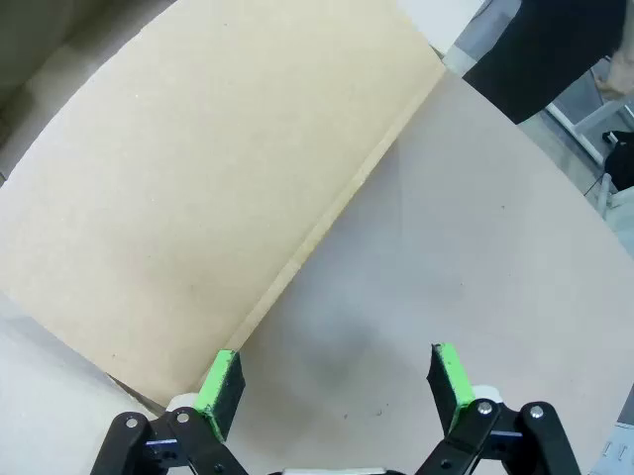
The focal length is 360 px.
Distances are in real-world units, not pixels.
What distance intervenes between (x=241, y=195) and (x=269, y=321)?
0.136 m

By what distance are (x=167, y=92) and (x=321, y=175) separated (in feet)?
0.258

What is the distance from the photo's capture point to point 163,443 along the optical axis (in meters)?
0.092

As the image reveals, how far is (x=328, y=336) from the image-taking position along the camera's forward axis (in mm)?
262

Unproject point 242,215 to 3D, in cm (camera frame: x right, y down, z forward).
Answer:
(-3.2, -1.3, 14.8)

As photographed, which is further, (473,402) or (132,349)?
(132,349)

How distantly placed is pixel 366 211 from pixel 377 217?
11 mm

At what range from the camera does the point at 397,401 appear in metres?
0.259

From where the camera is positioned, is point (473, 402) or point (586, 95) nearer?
point (473, 402)

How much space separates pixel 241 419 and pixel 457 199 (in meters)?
0.254

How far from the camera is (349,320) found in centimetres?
26.6

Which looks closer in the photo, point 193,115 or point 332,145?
point 193,115

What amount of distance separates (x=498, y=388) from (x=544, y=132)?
163.0 centimetres

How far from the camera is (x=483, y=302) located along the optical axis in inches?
11.12

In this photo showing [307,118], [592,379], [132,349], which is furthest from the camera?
[592,379]

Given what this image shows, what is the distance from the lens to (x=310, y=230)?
0.542ft

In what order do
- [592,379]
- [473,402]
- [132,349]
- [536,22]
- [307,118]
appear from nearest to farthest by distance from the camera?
1. [473,402]
2. [132,349]
3. [307,118]
4. [592,379]
5. [536,22]

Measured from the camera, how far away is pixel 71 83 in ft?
0.885

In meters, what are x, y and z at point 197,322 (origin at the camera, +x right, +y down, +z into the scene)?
(-0.051, 0.032, 0.144)

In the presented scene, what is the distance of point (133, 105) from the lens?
0.398 ft

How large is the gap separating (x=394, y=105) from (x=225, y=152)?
9.8 cm

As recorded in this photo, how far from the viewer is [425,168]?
298 mm

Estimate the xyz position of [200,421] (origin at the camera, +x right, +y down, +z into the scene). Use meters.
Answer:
(-0.037, 0.055, 0.098)
